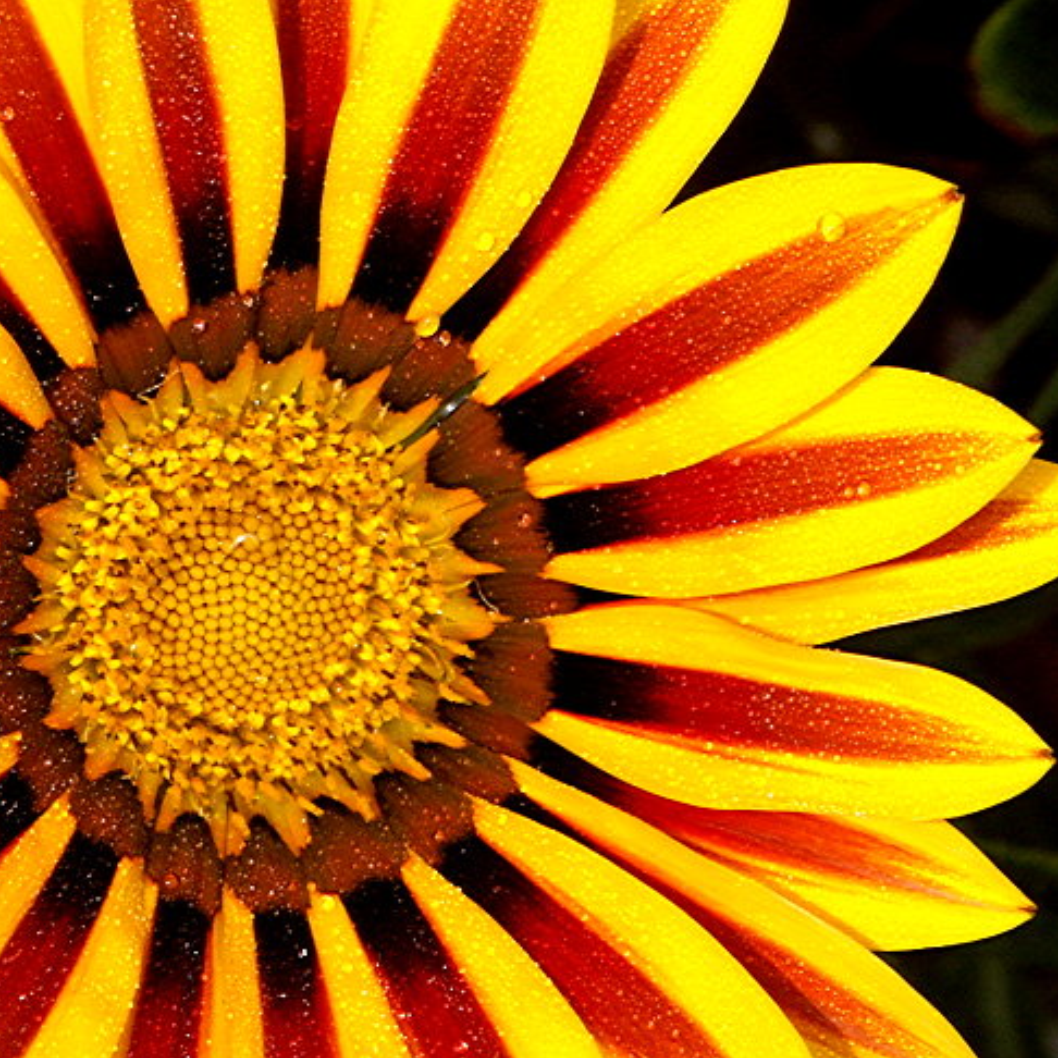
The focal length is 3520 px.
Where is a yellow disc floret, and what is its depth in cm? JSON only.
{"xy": [253, 595], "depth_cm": 17.7}
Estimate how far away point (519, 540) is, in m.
0.175
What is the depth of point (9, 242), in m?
0.161
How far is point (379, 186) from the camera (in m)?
0.163
